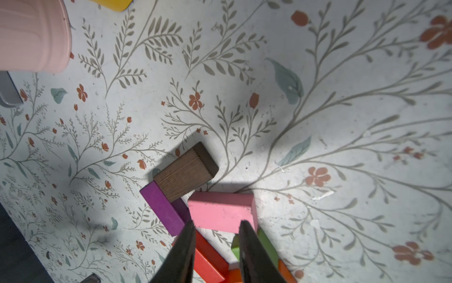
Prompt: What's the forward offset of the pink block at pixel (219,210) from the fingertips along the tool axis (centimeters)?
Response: 3.0

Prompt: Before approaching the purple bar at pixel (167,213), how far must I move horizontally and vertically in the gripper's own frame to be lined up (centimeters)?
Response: 5.4 to the left, then 4.8 down

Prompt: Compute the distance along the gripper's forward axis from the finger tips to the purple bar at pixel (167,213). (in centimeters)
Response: 4.9

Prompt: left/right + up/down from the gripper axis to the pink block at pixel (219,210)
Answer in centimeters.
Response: 0.1 to the left, then 2.0 down

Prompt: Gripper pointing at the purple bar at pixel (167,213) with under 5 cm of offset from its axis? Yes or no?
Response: no

